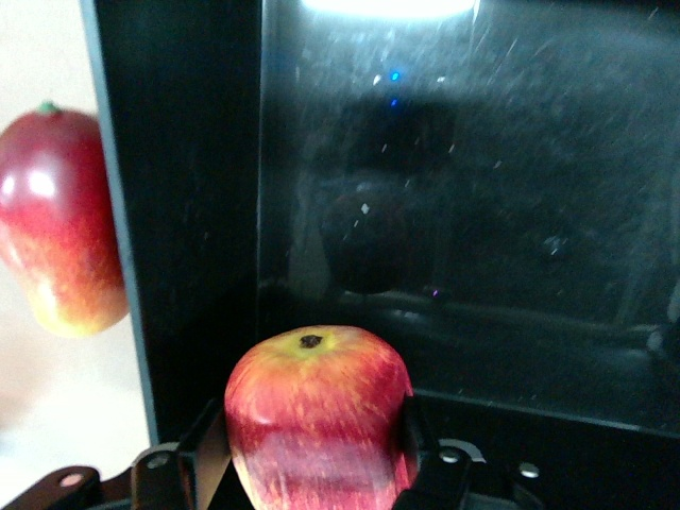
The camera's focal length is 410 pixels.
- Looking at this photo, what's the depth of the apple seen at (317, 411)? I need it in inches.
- 5.0 in.
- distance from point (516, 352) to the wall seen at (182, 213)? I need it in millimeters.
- 192 mm.
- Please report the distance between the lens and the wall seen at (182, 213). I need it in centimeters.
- 14.4 cm.
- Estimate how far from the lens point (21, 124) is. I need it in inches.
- 6.7 in.
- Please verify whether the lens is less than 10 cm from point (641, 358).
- No.
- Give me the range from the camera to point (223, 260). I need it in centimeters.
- 18.5 cm.
